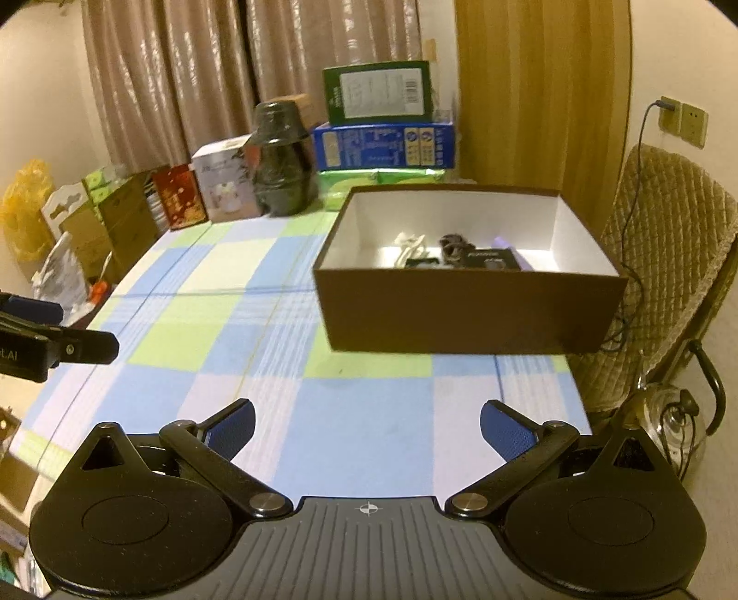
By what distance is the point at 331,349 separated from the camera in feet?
1.316

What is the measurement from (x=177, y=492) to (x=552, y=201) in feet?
1.838

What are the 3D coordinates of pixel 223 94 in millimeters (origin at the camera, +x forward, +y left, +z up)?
(1270, 675, 1057)

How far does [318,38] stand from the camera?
1.138 meters

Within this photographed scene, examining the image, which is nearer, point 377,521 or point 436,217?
point 377,521

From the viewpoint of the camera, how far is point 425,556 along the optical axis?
0.044 m

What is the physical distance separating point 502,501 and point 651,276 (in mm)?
799

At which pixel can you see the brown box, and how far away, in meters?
(466,314), 0.339 meters

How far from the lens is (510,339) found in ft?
1.156

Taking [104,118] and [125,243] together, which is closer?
[125,243]

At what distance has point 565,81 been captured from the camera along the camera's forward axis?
1.905 ft

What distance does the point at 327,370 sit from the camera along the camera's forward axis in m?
0.381

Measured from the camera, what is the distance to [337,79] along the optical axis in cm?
51.2

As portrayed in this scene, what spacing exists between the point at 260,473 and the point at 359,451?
0.095 meters

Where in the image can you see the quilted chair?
(669,259)

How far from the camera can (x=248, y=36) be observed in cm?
112.5

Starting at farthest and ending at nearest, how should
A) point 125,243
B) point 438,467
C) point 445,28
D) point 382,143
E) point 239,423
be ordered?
point 125,243, point 445,28, point 382,143, point 438,467, point 239,423

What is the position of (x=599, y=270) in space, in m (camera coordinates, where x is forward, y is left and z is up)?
(0.340, -0.274, 0.059)

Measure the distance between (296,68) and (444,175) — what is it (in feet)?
3.891
